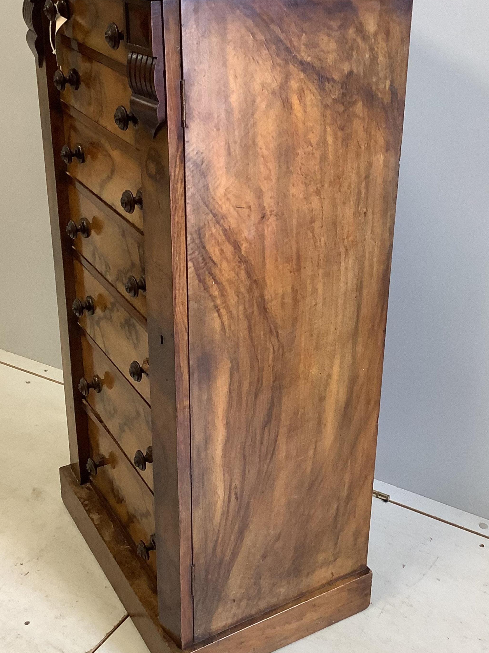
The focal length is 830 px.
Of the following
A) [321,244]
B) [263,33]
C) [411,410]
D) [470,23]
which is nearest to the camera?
[263,33]

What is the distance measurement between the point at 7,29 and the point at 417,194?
1227 millimetres

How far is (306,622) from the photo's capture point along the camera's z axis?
1.62m

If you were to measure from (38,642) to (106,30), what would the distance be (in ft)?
3.73

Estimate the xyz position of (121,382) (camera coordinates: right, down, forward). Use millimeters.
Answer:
(-235, 105, 1602)

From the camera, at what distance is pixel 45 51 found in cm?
155

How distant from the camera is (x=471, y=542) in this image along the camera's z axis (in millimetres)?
1888

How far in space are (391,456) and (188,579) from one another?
2.51 ft

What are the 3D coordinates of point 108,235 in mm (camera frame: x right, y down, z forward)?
(-241, -163, 1482)

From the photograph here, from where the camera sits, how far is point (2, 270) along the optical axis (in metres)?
2.57

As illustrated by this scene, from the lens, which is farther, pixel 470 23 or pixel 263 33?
pixel 470 23

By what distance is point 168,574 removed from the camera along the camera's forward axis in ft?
4.81

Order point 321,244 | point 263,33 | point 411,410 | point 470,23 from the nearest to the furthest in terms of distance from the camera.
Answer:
point 263,33 < point 321,244 < point 470,23 < point 411,410

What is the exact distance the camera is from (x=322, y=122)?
4.05 ft

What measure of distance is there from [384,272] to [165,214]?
0.44m

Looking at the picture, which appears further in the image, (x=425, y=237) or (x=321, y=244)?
(x=425, y=237)

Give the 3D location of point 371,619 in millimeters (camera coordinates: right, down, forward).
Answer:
(253, 581, 1681)

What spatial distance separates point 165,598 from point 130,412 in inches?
13.3

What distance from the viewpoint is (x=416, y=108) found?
5.58ft

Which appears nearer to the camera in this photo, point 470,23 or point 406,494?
point 470,23

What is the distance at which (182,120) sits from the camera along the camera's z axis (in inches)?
43.5

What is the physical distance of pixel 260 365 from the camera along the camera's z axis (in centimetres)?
135

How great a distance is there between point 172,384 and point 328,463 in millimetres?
390
